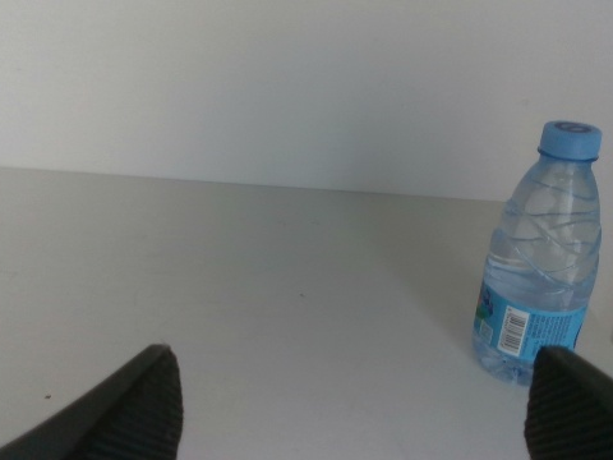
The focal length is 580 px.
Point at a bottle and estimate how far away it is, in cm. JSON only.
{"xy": [545, 243], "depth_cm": 33.5}
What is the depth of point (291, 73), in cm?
59.0
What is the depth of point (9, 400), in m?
0.34
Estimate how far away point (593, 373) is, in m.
0.10
